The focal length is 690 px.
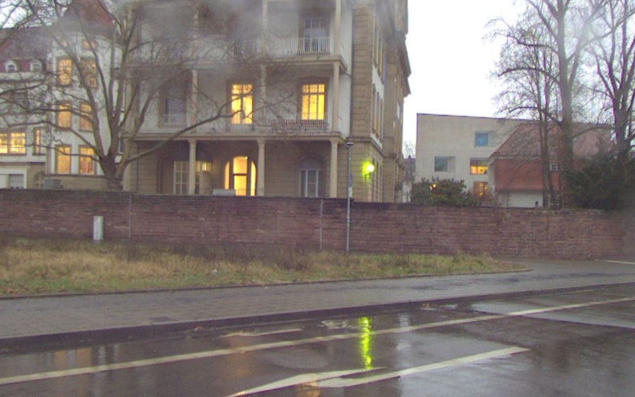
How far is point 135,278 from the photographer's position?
1386 centimetres

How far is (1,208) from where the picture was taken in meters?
33.9

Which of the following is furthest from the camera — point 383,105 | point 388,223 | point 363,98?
point 383,105

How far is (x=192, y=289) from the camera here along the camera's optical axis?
43.4ft

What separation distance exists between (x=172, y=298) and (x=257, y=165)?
32930mm

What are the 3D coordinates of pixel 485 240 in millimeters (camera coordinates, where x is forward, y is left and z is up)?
(31645, -7458, -1847)

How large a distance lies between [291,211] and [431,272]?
12.6 m

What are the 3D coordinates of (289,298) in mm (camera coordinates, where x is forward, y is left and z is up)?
(12914, 549, -1809)

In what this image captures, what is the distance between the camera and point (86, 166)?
6804cm

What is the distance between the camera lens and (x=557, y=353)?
880 cm

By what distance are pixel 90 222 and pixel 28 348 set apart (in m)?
25.6

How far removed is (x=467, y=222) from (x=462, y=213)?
1.44 ft

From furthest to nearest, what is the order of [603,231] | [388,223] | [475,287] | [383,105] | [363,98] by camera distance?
[383,105] > [363,98] > [603,231] > [388,223] > [475,287]

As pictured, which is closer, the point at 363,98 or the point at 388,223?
the point at 388,223

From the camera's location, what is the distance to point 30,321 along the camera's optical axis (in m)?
8.95

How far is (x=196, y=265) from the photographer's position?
16.8 meters

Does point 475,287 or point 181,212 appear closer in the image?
point 475,287

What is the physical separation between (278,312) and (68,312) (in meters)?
3.37

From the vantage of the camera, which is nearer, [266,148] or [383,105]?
[266,148]

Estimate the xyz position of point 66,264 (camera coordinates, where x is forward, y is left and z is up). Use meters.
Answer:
(14.58, 5.50, -1.38)

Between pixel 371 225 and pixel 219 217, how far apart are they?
689 centimetres

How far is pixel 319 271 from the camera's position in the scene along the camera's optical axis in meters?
17.9

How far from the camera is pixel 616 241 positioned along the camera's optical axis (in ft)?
113
